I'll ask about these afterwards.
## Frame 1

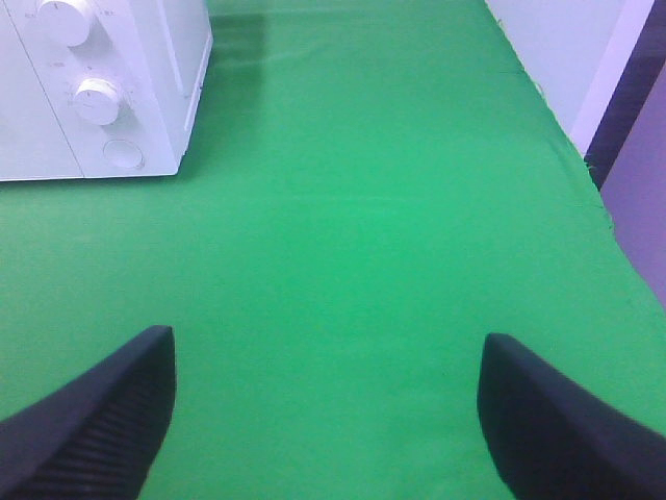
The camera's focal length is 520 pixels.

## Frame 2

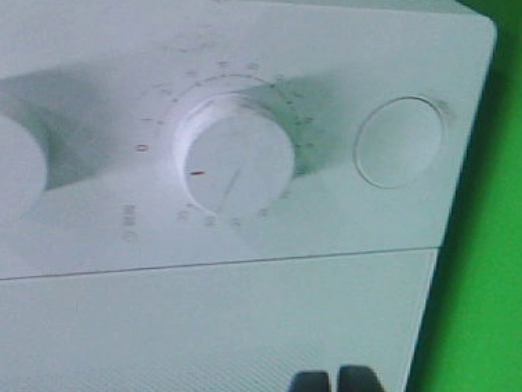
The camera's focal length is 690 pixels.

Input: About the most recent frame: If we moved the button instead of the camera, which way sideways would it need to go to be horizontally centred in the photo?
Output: left
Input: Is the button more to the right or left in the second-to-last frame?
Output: left
